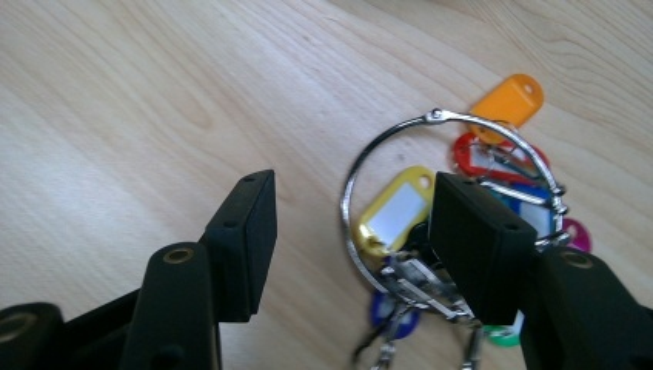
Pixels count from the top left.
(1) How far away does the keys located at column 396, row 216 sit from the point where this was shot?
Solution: 145 millimetres
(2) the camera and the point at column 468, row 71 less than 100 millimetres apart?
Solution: no
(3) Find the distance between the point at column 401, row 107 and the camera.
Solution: 159 millimetres
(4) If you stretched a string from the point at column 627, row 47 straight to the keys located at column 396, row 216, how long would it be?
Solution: 166 millimetres
